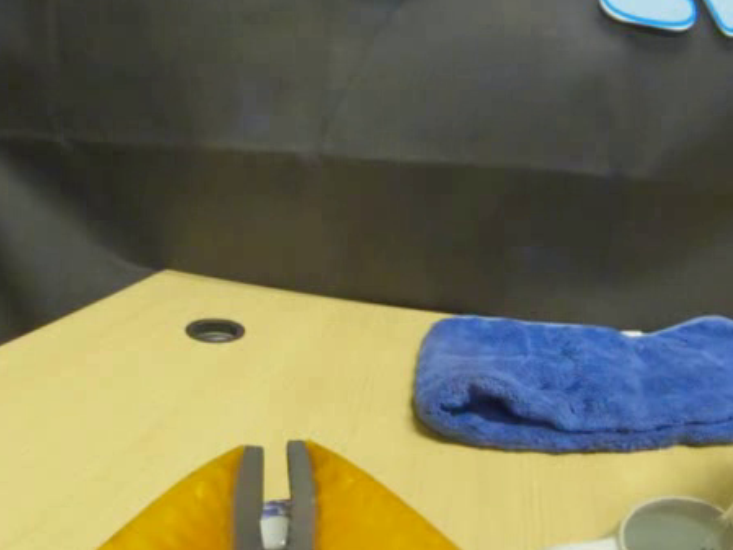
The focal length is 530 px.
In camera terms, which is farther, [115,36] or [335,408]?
[115,36]

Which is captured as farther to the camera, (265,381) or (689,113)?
(689,113)

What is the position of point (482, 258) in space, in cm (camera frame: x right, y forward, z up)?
(13.2, 58.1, 1.9)

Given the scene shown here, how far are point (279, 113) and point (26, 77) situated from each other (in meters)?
0.387

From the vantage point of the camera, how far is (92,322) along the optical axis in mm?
471

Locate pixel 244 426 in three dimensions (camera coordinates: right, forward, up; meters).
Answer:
(-0.080, 0.340, -0.121)

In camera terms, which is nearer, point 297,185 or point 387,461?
point 387,461

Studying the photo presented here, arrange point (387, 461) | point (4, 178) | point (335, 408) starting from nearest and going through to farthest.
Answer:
1. point (387, 461)
2. point (335, 408)
3. point (4, 178)

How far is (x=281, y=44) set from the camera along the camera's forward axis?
53.1 cm

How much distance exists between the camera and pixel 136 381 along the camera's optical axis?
376 mm

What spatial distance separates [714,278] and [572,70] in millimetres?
328

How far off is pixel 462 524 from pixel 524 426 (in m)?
0.108

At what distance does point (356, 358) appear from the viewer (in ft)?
1.556

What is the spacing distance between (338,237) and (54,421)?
15.23 inches

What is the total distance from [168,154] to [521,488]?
549 millimetres

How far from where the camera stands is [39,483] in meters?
0.232

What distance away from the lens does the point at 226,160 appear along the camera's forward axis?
58.0 centimetres

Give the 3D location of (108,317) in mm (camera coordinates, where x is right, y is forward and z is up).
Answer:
(-263, 490, -55)

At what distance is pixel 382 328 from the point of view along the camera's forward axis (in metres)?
0.551

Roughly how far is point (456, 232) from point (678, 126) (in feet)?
0.976

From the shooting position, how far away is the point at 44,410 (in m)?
0.306

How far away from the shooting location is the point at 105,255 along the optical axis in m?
0.658

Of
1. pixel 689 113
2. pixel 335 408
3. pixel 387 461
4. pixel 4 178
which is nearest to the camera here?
pixel 387 461
